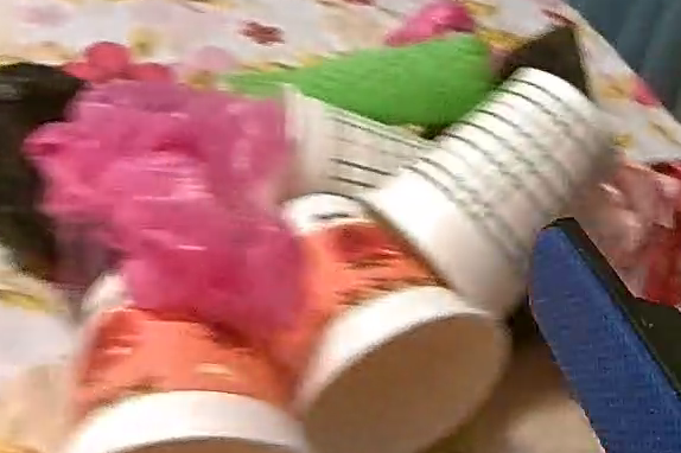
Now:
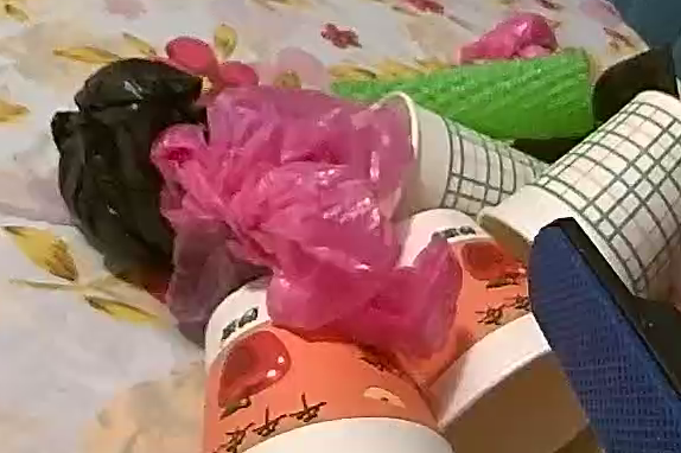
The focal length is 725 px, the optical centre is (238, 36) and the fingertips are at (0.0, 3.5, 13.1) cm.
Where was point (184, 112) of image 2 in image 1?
[60, 110]
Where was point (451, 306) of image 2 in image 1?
[302, 286]
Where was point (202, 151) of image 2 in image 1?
[70, 145]
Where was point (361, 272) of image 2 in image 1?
[195, 253]
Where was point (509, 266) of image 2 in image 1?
[379, 247]
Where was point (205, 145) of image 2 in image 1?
[74, 140]
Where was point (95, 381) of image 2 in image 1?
out of view
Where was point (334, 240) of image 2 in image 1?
[173, 223]
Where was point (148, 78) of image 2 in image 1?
[23, 80]
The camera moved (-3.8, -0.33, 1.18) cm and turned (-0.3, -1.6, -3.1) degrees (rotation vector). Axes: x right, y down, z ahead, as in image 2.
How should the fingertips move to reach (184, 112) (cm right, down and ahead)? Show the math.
Same point in image 1: (60, 110)
Lens distortion: small
Without the rotation = (60, 110) rotated by (0.3, 1.6, 3.1) degrees = (78, 97)
Disparity in x = 78 − 184 = -106 px
Pixels from centre = 78 − 238 = -160 px
Depth = (focal length × move right − pixels from centre × move ahead) / disparity = (725 × (-3.8) − (-160) × 1.18) / (-106) = (-2755 − (-188.8)) / (-106) = -2566.2 / (-106) = 24.2 cm
Right of the camera = (x − centre x) × depth / focal length = (184 − 238) × 24.2 / 725 = -1.8 cm
Down from the camera = (y − centre y) × depth / focal length = (112 − 36) × 24.2 / 725 = 2.5 cm
Offset = (right, down, depth) − fingertips = (-1.8, 2.5, 24.2) − (0.0, 3.5, 13.1) = (-1.8, -1.0, 11.1) cm
Is that point where the fingertips would close? no
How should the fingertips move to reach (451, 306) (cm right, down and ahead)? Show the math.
Same point in image 1: (302, 286)
Lens distortion: too large to triangulate
Depth by eye ≈ 17.4 cm
Right of the camera ≈ 5.6 cm
Down from the camera ≈ 7.1 cm
Offset = (right, down, depth) − fingertips = (5.6, 7.1, 17.4) − (0.0, 3.5, 13.1) = (5.6, 3.6, 4.3) cm
Is that point where the fingertips would close? no
